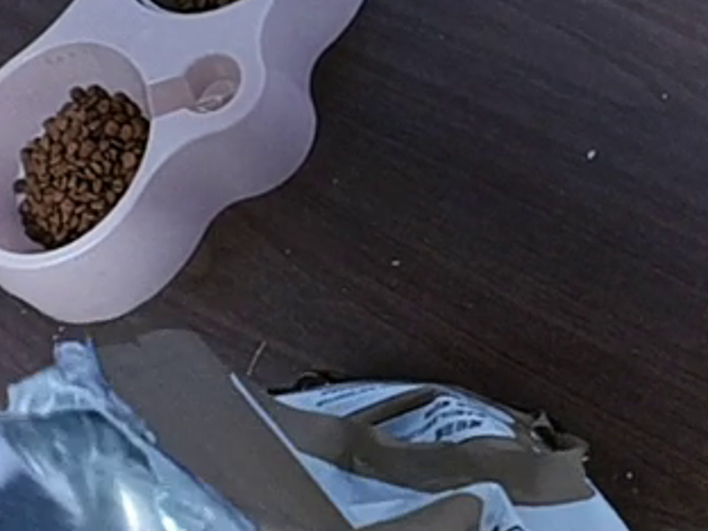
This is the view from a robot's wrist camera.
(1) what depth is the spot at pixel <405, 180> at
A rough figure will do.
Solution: I'd say 390 millimeters.
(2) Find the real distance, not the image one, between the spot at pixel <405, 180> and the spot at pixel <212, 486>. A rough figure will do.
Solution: roughly 313 millimeters
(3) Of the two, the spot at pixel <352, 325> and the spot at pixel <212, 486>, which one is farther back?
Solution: The spot at pixel <352, 325> is more distant.
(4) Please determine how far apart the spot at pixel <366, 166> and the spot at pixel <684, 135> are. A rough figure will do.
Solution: Approximately 166 millimeters.
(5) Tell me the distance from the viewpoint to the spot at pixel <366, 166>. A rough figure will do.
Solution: 396 millimeters, roughly.
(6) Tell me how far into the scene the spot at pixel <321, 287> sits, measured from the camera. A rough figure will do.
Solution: Depth: 381 millimeters.
